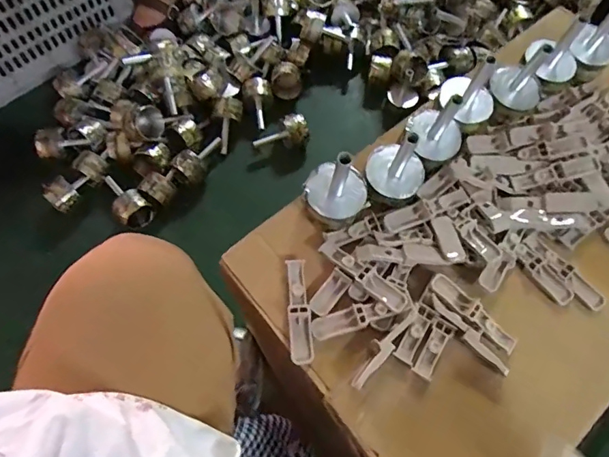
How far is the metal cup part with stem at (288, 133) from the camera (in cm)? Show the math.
Endpoints: (252, 142), (309, 133)
Actual span ≈ 11.3 cm
Span in the image = √((309 - 252)² + (142 - 133)²) = 58 px
Focal length ≈ 470 px
Depth = focal length × actual span / span in the image = 470 × 11.3 / 58 = 91.6 cm
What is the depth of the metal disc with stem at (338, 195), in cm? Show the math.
Endpoints: (306, 210), (362, 176)
Actual span ≈ 6.3 cm
Span in the image = √((362 - 306)² + (210 - 176)²) = 66 px
Depth = focal length × actual span / span in the image = 470 × 6.3 / 66 = 44.9 cm
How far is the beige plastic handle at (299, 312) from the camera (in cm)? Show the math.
Endpoints: (295, 259), (303, 366)
Actual span ≈ 10.3 cm
Span in the image = √((303 - 295)² + (366 - 259)²) = 107 px
Depth = focal length × actual span / span in the image = 470 × 10.3 / 107 = 45.2 cm
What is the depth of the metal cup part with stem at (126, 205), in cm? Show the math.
Endpoints: (104, 178), (148, 224)
Actual span ≈ 11.7 cm
Span in the image = √((148 - 104)² + (224 - 178)²) = 64 px
Depth = focal length × actual span / span in the image = 470 × 11.7 / 64 = 85.9 cm
